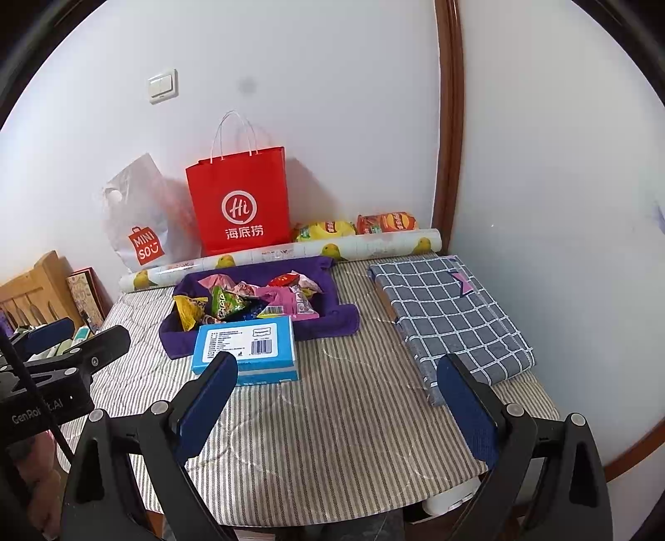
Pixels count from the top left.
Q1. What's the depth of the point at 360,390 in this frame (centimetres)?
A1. About 33.6 centimetres

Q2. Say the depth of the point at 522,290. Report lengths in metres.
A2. About 0.491 metres

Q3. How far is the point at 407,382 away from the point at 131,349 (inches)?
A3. About 20.4 inches

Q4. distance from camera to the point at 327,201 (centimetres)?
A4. About 71.0 centimetres

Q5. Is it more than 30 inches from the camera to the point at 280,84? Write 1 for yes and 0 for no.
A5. 0

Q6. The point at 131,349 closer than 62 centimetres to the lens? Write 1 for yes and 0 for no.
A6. 1

